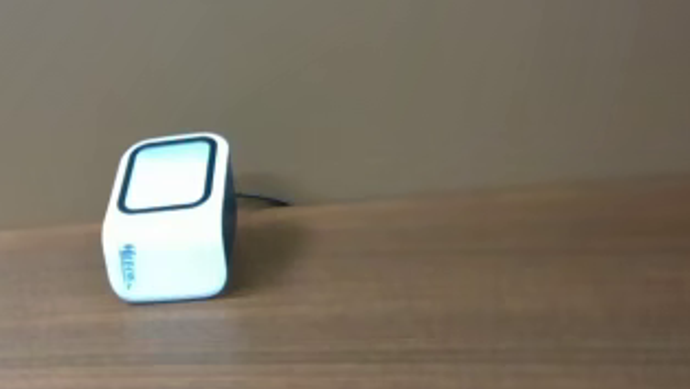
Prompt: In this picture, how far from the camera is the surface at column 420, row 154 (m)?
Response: 0.619 m.

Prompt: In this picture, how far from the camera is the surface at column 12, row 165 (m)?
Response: 0.634 m.

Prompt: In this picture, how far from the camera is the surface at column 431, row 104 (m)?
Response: 0.601 m.

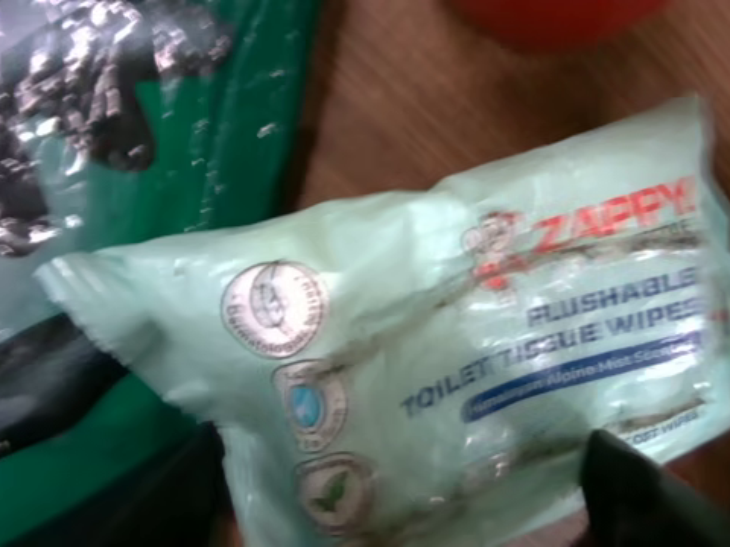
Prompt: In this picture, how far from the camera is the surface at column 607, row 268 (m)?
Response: 0.086 m.

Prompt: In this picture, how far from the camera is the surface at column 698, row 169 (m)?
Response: 0.090 m.

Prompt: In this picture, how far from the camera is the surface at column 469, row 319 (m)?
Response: 0.082 m.

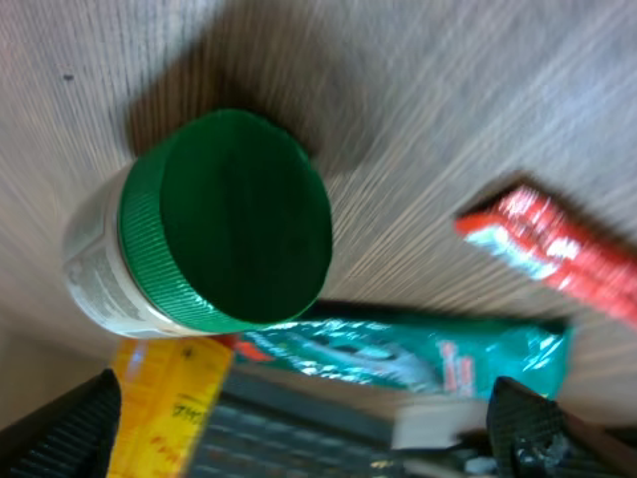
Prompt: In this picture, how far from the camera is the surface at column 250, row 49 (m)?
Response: 0.118 m.

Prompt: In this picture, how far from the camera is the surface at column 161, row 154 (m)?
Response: 0.112 m.

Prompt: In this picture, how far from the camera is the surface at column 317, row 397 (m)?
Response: 0.559 m.

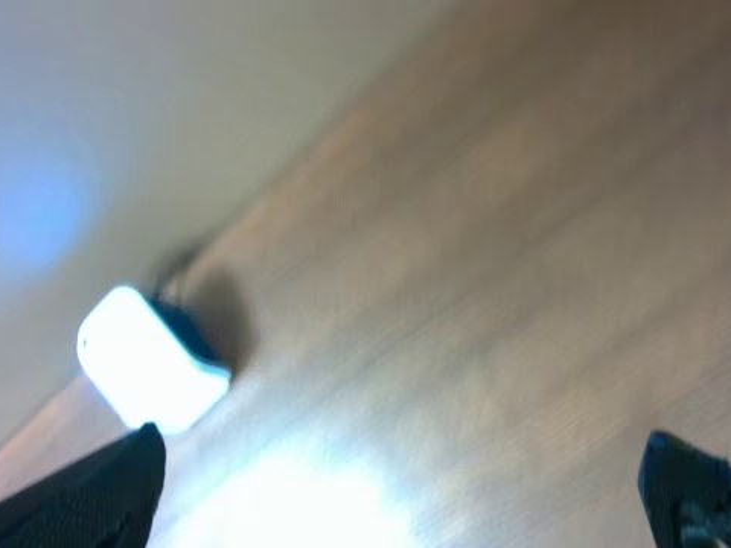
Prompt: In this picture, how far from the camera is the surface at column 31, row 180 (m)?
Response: 0.405 m.

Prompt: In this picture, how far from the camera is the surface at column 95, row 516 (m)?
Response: 0.079 m.

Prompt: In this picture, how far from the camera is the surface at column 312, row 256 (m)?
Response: 0.496 m.

